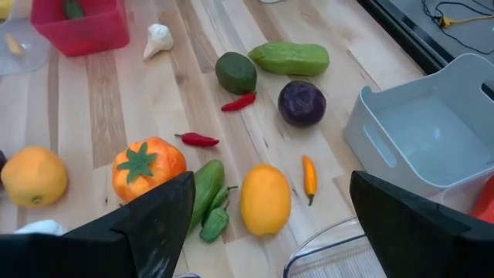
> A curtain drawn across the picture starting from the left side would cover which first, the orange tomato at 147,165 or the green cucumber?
The orange tomato
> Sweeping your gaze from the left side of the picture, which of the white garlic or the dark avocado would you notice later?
The dark avocado
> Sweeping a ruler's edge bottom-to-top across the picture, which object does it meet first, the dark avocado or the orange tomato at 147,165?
The orange tomato
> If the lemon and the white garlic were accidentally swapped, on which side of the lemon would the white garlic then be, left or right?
Right
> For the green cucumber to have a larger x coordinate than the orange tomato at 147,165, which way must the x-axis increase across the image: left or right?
Right
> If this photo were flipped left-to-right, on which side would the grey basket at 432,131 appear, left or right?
Left
